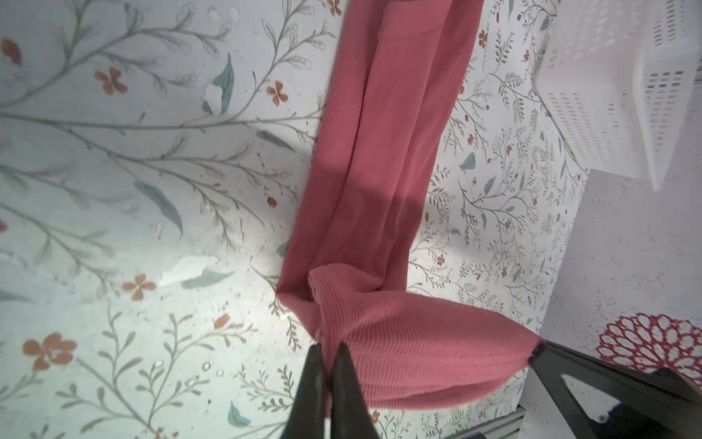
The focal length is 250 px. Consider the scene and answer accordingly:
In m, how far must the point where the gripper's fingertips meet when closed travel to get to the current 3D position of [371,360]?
0.021

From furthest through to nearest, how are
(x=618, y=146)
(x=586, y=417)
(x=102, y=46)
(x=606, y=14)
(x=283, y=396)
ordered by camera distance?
(x=618, y=146) > (x=606, y=14) > (x=283, y=396) > (x=586, y=417) > (x=102, y=46)

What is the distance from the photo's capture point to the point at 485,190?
0.325m

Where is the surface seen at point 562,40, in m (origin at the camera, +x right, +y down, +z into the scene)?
(0.300, -0.214, 0.316)

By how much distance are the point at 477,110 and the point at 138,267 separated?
1.149 ft

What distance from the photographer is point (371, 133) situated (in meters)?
0.195

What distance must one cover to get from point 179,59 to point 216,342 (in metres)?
0.168

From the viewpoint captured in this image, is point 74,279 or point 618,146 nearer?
point 74,279

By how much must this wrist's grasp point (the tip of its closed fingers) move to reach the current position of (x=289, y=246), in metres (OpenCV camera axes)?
(-0.031, -0.030, 0.091)

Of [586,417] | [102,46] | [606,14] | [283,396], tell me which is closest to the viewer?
[102,46]

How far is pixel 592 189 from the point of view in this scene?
56.8 centimetres

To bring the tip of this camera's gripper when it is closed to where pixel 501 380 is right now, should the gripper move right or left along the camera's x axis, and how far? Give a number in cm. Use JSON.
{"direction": "right", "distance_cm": 10.4}

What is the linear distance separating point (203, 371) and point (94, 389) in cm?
5.6

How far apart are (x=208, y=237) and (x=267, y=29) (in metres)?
0.130

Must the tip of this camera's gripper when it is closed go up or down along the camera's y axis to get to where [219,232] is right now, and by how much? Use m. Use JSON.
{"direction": "up", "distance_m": 0.042}

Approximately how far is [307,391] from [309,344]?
0.513ft

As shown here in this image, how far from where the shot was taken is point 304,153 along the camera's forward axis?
0.183 m

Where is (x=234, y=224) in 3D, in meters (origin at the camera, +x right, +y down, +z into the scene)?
(-0.064, 0.004, 0.165)

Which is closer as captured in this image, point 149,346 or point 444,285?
point 149,346

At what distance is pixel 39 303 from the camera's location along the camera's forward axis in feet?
0.402

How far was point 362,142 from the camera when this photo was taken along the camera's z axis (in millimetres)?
195

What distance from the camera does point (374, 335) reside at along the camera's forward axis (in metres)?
0.104

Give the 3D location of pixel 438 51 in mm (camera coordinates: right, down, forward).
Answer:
(97, -140, 220)

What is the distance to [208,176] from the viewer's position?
0.502 ft

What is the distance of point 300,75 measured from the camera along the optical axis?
172mm

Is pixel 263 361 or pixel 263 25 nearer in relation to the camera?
pixel 263 25

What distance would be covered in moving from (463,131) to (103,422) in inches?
14.85
